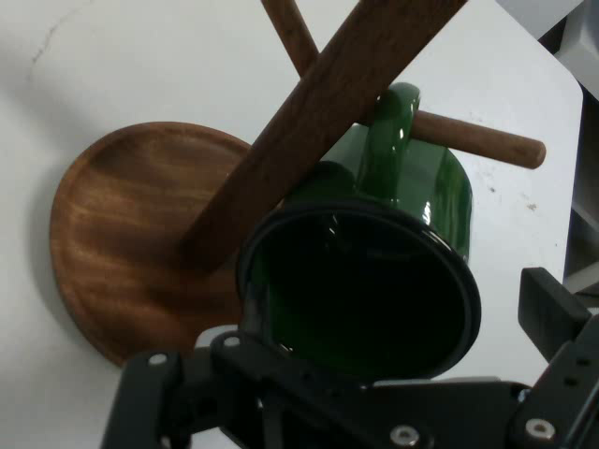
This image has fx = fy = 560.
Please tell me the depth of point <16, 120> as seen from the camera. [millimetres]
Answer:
284 millimetres.
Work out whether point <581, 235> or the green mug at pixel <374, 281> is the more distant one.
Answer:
Point <581, 235>.
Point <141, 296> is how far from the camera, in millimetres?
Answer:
262 millimetres.
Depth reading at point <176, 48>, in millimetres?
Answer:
365 millimetres.
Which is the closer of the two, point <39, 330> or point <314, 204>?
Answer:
Point <314, 204>.
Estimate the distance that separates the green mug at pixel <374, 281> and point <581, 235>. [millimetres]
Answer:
1624 millimetres.
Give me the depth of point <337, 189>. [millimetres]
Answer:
204 millimetres.
